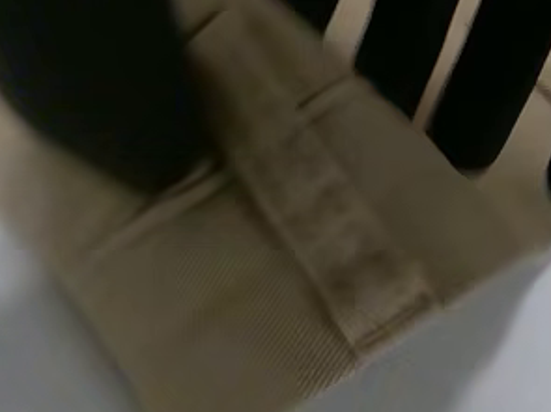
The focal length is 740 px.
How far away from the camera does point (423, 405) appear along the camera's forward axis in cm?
14.6

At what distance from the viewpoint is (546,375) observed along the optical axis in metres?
0.17

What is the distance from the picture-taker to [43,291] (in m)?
0.13

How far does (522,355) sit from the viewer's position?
0.17 m

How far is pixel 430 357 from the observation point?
0.16 m

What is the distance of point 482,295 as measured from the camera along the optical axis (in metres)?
0.17

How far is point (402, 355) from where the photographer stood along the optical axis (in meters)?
0.15

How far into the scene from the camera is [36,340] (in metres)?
0.13

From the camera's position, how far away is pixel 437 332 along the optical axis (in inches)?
6.36
